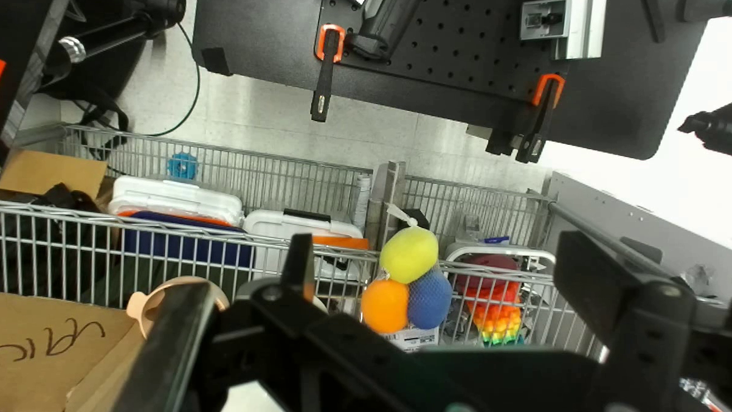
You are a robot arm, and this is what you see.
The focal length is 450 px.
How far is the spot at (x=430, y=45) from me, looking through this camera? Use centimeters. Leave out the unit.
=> 52.2
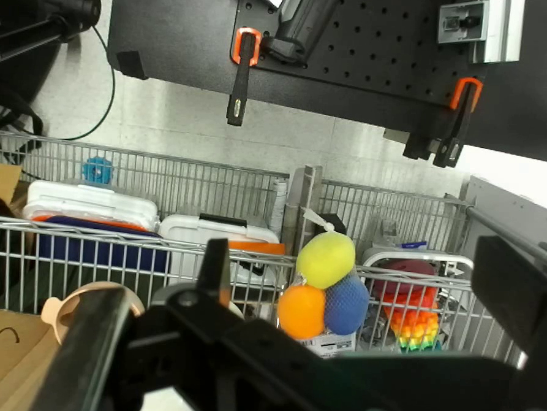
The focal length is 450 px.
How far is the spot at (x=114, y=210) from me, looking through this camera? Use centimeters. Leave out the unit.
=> 103.1
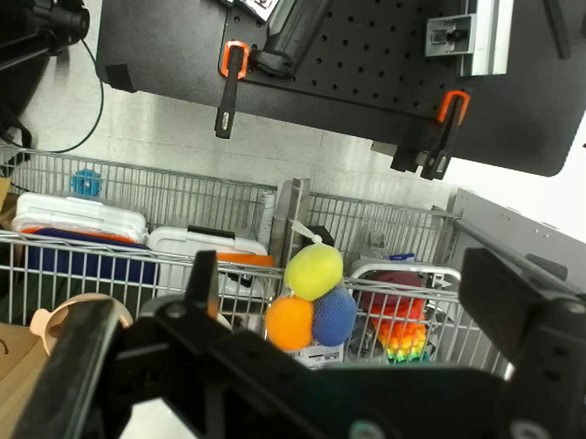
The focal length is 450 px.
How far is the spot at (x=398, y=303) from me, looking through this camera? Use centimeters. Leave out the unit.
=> 98.0
